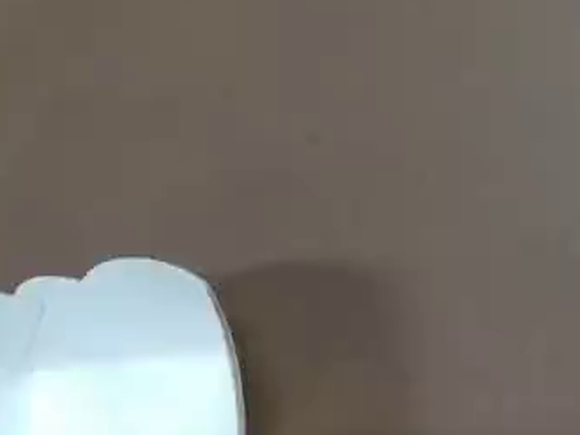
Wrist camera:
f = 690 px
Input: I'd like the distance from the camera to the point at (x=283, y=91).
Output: 18.0 cm.
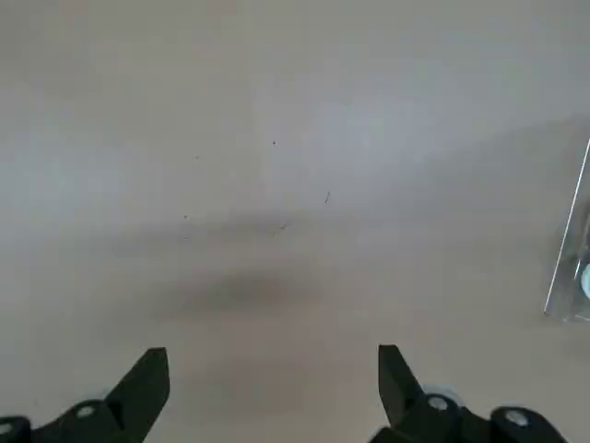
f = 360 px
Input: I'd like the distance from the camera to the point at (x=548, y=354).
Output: 48.2 cm.
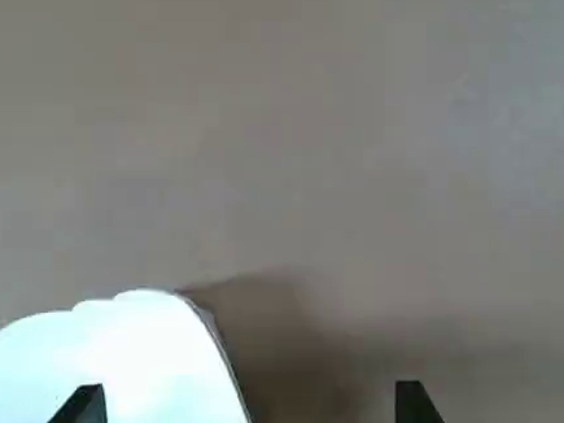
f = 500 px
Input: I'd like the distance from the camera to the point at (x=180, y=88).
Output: 22.4 cm.
